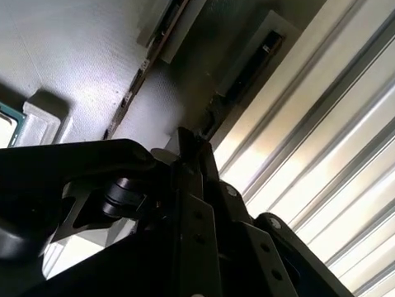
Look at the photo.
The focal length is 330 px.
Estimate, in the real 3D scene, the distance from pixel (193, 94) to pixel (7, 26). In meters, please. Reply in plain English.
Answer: 0.085 m
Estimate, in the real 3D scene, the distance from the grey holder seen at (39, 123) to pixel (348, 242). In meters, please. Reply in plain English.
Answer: 0.194 m
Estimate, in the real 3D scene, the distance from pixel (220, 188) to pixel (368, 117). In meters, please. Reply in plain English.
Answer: 0.097 m
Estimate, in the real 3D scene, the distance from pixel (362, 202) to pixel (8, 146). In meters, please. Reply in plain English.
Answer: 0.195 m
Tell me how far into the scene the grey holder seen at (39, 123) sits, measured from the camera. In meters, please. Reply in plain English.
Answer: Looks like 0.145 m.
